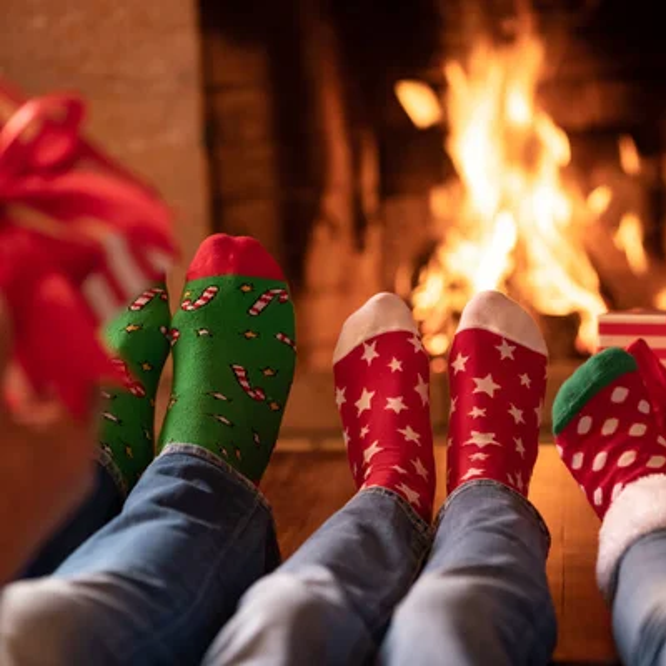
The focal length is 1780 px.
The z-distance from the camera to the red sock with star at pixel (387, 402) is 1.66 meters.
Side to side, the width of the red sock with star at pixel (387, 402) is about 0.09 meters.
